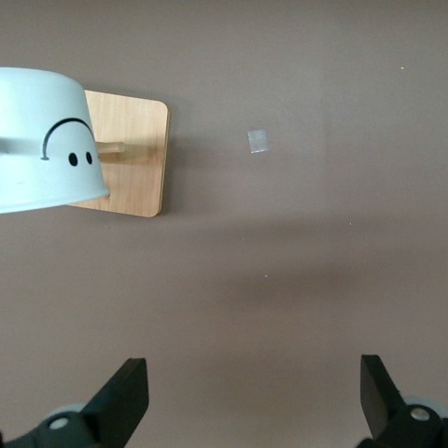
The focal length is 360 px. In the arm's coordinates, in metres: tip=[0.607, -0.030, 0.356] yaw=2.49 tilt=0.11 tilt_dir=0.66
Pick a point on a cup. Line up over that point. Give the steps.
Cup: at (29, 140)
Going straight down, the gripper lands at: (279, 223)
Gap right in the image ~ -0.150 m
Gap up in the image ~ 0.107 m
Image right, in the arm's axes = (cos(yaw), sin(yaw)) = (cos(2.49), sin(2.49)) = (-0.795, 0.606)
Image up, in the arm's axes = (-sin(yaw), cos(yaw)) = (-0.606, -0.795)
Move = gap right * image right + gap up * image up = -0.150 * (-0.795, 0.606) + 0.107 * (-0.606, -0.795) = (0.054, -0.176) m
Target = tip + move = (0.607, -0.030) + (0.054, -0.176) = (0.661, -0.206) m
Length of the move = sqrt(0.054**2 + (-0.176)**2) = 0.184 m
Lined up before the move (within 0.02 m)? 0.184 >= 0.02, so no
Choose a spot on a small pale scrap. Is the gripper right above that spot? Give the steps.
Small pale scrap: at (259, 140)
Going straight down, the gripper lands at: (279, 223)
Gap right in the image ~ -0.025 m
Gap up in the image ~ 0.117 m
Image right, in the arm's axes = (cos(yaw), sin(yaw)) = (cos(2.49), sin(2.49)) = (-0.795, 0.606)
Image up, in the arm's axes = (-sin(yaw), cos(yaw)) = (-0.606, -0.795)
Move = gap right * image right + gap up * image up = -0.025 * (-0.795, 0.606) + 0.117 * (-0.606, -0.795) = (-0.051, -0.108) m
Target = tip + move = (0.607, -0.030) + (-0.051, -0.108) = (0.556, -0.138) m
Length of the move = sqrt((-0.051)**2 + (-0.108)**2) = 0.119 m
Lined up (within 0.02 m)? 0.119 >= 0.02, so no
